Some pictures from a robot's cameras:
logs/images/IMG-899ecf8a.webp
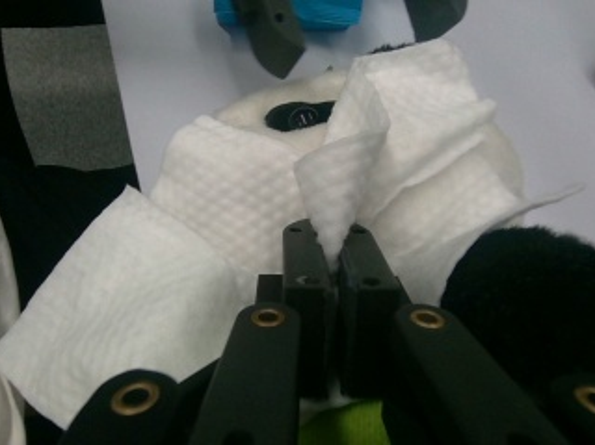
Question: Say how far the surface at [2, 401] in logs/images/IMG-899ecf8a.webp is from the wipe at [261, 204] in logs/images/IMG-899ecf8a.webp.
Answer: 192 mm.

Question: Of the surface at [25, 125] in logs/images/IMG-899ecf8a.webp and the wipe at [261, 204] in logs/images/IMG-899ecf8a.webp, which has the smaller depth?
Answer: The wipe at [261, 204] in logs/images/IMG-899ecf8a.webp.

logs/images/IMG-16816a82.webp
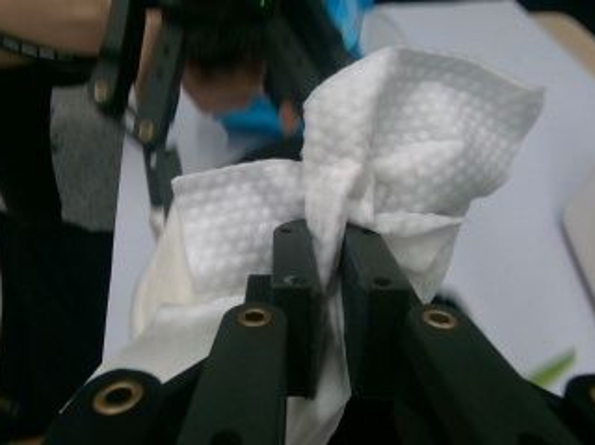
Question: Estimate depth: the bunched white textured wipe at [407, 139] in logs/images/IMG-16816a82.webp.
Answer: 112 mm.

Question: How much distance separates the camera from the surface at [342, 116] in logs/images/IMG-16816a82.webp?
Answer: 100 mm.

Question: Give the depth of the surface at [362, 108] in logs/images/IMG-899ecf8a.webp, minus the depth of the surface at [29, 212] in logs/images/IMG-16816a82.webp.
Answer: -372 mm.

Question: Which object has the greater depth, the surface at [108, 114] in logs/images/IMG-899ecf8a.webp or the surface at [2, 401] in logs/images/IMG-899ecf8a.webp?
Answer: The surface at [108, 114] in logs/images/IMG-899ecf8a.webp.

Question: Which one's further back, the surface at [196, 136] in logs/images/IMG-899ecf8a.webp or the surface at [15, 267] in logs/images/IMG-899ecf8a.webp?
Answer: The surface at [15, 267] in logs/images/IMG-899ecf8a.webp.

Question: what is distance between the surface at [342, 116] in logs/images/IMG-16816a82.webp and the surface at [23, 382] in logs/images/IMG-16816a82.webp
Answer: 333 mm.

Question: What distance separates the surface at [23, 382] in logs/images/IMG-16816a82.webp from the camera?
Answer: 299 mm.

